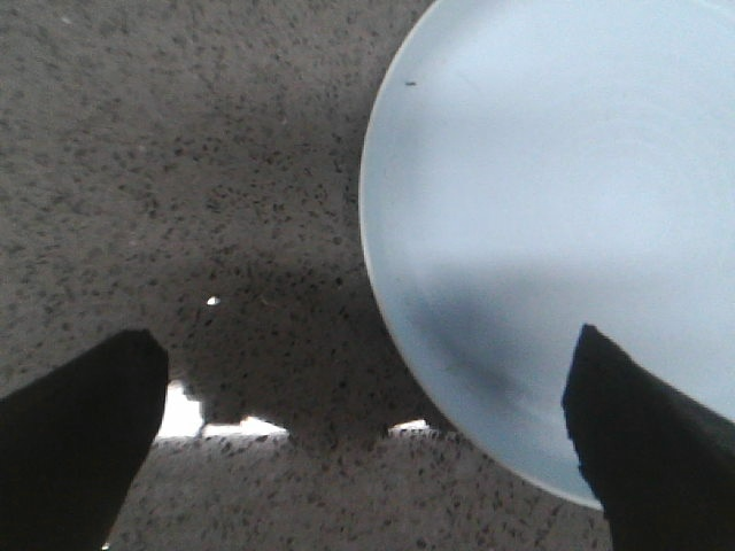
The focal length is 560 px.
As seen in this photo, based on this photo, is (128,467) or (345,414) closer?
(128,467)

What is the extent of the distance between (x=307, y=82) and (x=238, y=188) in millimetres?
43

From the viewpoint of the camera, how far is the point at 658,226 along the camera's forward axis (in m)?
0.192

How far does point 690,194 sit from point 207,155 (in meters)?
0.164

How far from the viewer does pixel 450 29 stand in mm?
185

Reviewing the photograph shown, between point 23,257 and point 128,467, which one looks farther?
point 23,257

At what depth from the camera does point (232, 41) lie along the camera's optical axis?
19.1 cm

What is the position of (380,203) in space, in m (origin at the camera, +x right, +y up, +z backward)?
(0.004, 0.014, -0.174)

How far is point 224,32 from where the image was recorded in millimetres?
191

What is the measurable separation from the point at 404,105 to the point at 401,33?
1.22 inches

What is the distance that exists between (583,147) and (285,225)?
0.105 metres

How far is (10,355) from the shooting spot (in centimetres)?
17.7

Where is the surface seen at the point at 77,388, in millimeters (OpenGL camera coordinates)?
(-40, -19, -78)

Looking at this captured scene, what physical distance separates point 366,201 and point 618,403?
3.89 inches

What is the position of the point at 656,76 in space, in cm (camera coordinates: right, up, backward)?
(10.0, 6.0, -19.8)

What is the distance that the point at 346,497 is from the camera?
179 millimetres

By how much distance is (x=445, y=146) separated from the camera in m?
0.192

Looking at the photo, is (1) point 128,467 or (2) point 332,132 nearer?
(1) point 128,467

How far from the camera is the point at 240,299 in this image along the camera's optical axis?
18.3 cm

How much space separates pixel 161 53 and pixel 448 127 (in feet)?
0.326

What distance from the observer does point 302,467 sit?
17.9 cm
